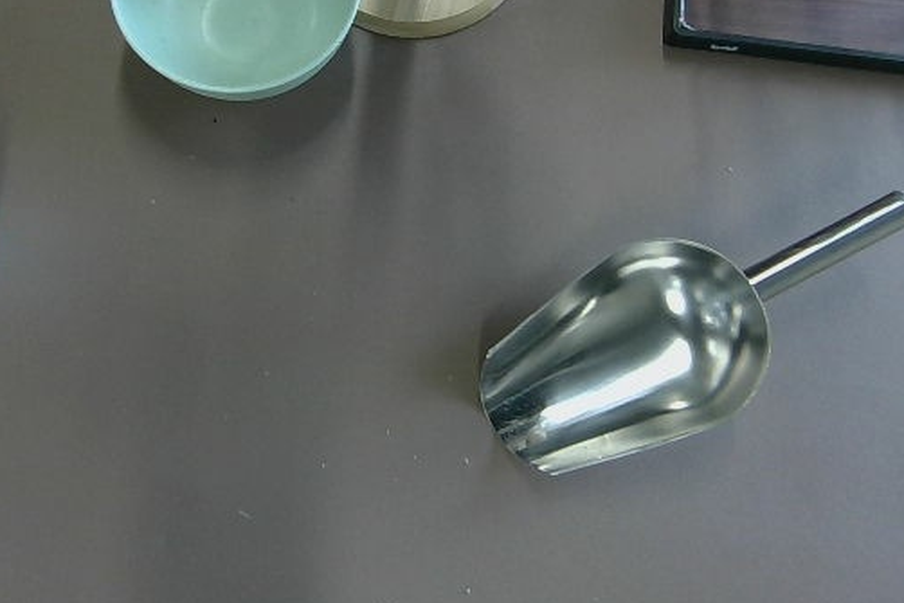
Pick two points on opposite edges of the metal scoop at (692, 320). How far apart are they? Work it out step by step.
True size ≈ 22.1 cm
Edge pixels: (507, 444), (861, 209)
Size in pixels = √((861 - 507)² + (444 - 209)²) = 425 px
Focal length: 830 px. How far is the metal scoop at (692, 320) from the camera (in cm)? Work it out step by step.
Depth = focal length · true size / size in pixels = 830 · 22.1 / 425 = 43.2 cm
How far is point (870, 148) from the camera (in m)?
0.494
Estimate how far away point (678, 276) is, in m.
0.440
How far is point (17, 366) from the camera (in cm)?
44.7
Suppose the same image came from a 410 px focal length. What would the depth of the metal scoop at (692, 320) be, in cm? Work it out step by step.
Depth = focal length · true size / size in pixels = 410 · 22.1 / 425 = 21.3 cm
